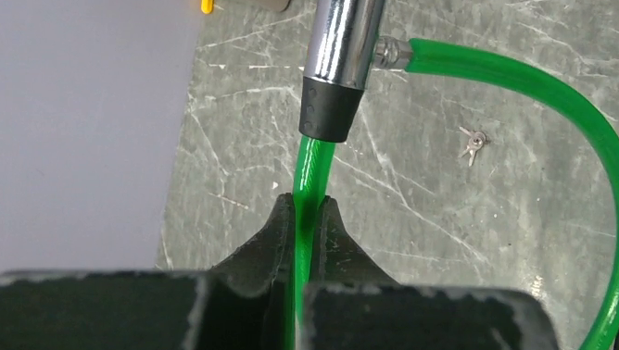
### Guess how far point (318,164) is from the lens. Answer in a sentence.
From the lens, point (318,164) is about 12.6 cm away.

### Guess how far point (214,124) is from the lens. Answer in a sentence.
From the lens, point (214,124) is about 71.1 cm away.

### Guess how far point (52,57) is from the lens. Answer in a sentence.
From the lens, point (52,57) is about 59.9 cm away.

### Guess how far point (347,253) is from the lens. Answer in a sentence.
From the lens, point (347,253) is about 9.2 cm away.

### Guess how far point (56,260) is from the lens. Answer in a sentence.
From the lens, point (56,260) is about 66.4 cm away.

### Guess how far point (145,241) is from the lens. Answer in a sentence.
From the lens, point (145,241) is about 77.6 cm away.

